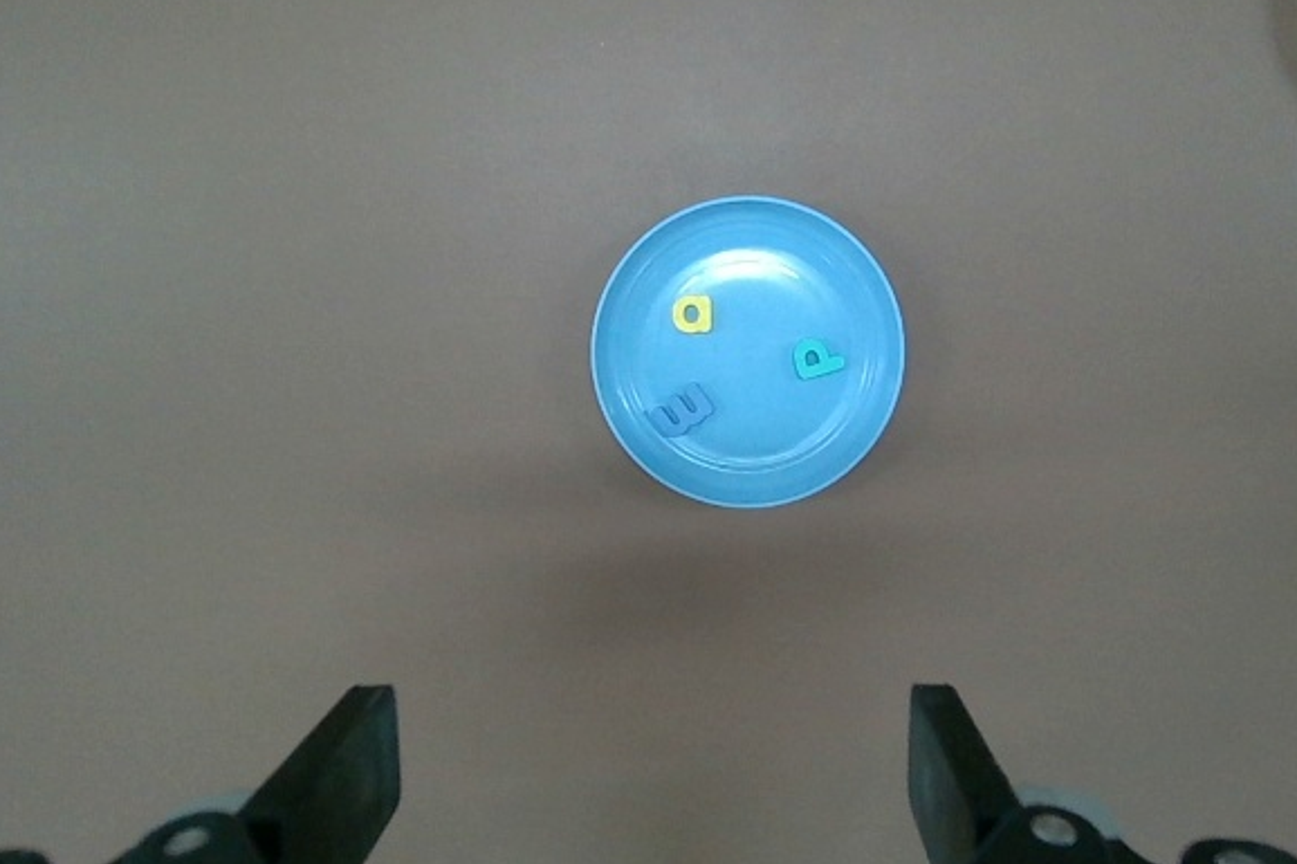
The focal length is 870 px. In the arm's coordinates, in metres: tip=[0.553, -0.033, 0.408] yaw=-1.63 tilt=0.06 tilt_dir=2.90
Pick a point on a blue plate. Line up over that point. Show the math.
Blue plate: pixel (746, 344)
Going straight down, the gripper lands at: (703, 376)
Offset right in the image ~ 0.028 m
Offset up in the image ~ 0.021 m
Image right, in the arm's axes = (cos(yaw), sin(yaw)) = (cos(-1.63), sin(-1.63)) = (-0.059, -0.998)
Image up, in the arm's axes = (-sin(yaw), cos(yaw)) = (0.998, -0.059)
Move = offset right * image right + offset up * image up = 0.028 * (-0.059, -0.998) + 0.021 * (0.998, -0.059) = (0.019, -0.029) m
New position = tip + move = (0.553, -0.033) + (0.019, -0.029) = (0.572, -0.062) m
Distance to move = sqrt(0.019**2 + (-0.029)**2) = 0.035 m
Already lined up (within 0.02 m)? 0.035 >= 0.02, so no
